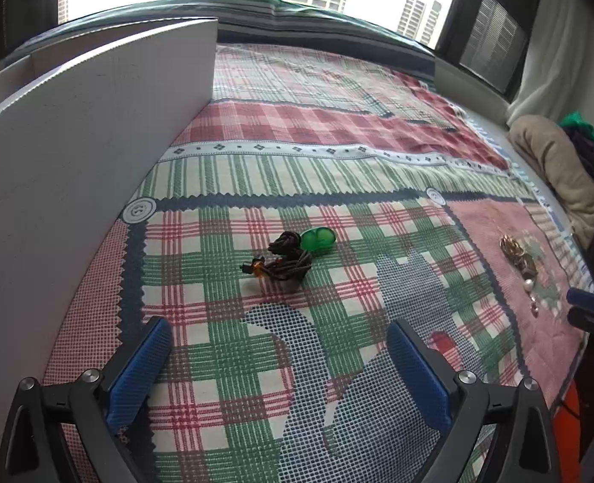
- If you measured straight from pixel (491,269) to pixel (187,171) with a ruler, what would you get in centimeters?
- 25.5 cm
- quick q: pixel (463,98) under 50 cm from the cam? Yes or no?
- No
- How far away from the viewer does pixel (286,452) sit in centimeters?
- 8.2 cm
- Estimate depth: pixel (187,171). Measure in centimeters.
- 17.0 cm
